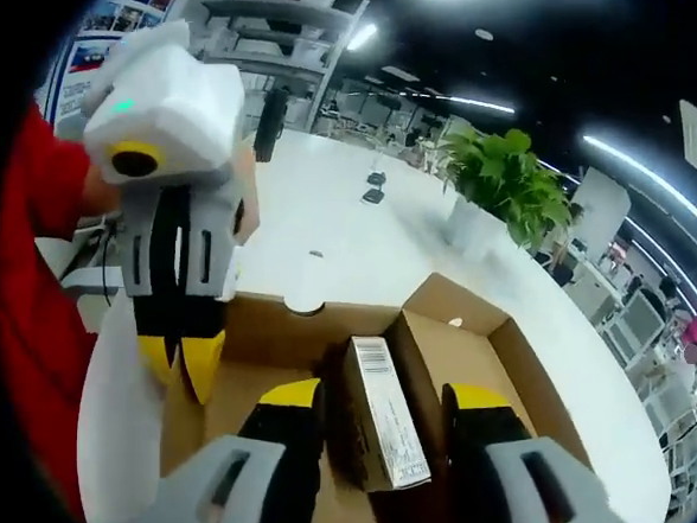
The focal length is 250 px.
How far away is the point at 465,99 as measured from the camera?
147.03 inches

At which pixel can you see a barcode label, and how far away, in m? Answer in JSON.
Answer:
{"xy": [383, 422], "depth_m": 0.132}

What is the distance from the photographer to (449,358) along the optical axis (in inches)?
6.79

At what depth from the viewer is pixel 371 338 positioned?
0.625 ft

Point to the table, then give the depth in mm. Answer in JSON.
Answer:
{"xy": [356, 240], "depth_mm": 457}

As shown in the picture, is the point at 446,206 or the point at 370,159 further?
the point at 370,159

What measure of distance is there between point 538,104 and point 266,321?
441.4 cm

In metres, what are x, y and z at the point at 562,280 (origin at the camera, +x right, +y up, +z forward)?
(2.388, -0.184, 2.041)

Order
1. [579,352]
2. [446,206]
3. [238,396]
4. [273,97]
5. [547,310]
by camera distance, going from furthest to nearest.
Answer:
[446,206] > [273,97] > [547,310] > [579,352] > [238,396]

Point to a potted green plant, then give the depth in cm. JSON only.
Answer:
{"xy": [505, 180], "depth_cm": 43.2}

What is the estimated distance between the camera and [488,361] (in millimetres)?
211

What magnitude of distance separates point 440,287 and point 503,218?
1.332 feet

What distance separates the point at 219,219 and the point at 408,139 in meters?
5.615

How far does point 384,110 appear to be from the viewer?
15.359 feet

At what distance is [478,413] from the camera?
0.070m

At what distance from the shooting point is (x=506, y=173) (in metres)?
0.429

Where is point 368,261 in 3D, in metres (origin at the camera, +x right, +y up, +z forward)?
(0.032, 0.000, 0.412)

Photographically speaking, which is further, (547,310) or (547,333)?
(547,310)

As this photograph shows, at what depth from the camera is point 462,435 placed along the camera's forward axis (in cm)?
6.0

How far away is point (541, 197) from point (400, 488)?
1.875 ft
